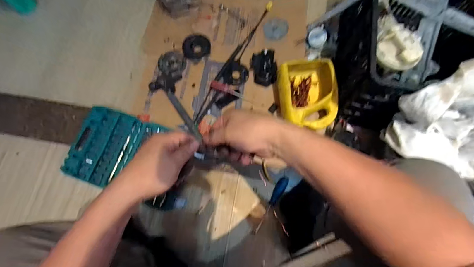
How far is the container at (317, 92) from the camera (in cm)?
77.6
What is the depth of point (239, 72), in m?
0.870
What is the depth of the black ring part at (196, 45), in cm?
90.6
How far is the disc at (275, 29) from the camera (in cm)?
92.0
